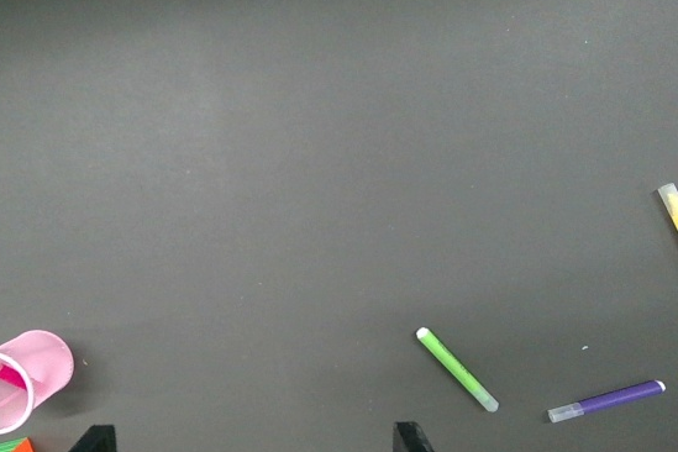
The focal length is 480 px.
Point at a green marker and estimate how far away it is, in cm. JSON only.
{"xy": [424, 335], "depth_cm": 54.4}
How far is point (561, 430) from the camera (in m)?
0.564
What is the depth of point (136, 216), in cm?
54.6
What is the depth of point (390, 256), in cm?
54.3
